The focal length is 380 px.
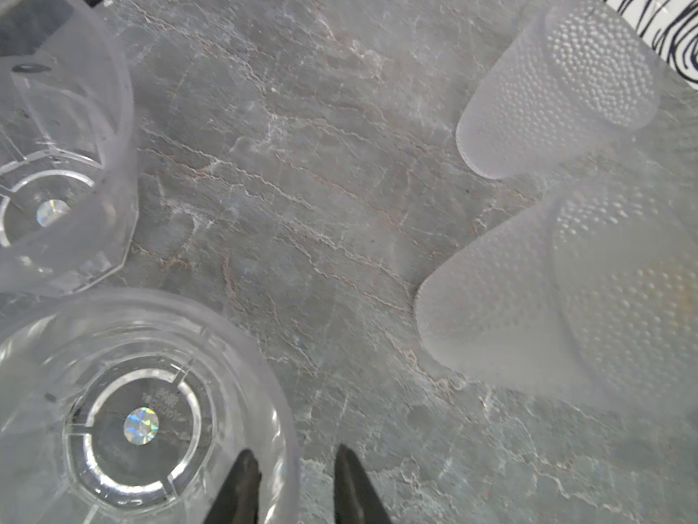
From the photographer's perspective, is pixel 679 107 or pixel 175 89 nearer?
pixel 175 89

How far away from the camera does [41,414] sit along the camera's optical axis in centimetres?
14.4

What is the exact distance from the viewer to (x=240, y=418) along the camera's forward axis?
174mm

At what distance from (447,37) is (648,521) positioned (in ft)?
1.03

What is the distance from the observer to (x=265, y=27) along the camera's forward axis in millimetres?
224

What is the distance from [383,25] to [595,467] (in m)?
0.29

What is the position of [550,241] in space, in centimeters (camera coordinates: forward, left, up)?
(13.6, -6.6, 0.6)

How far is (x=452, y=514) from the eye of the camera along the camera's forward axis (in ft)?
0.67

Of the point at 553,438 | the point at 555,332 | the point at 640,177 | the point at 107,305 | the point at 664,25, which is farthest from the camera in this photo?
the point at 664,25

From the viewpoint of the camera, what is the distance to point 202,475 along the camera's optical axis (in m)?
0.16

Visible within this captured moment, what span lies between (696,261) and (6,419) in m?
0.28

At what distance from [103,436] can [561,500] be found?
0.24 metres

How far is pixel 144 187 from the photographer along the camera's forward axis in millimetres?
176

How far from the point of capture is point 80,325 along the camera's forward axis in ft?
0.50

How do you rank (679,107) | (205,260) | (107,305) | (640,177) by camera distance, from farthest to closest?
(679,107), (640,177), (205,260), (107,305)

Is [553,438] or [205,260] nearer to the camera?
[205,260]

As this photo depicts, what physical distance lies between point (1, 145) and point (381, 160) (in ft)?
0.65

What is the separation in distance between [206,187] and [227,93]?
5.6cm

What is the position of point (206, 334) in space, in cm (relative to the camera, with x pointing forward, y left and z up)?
(17.4, 6.9, -3.2)

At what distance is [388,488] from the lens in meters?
0.19

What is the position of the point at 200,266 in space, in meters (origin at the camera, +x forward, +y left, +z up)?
(0.179, 0.074, -0.002)

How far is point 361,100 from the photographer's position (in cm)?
24.0

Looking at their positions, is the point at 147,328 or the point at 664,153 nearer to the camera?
the point at 147,328
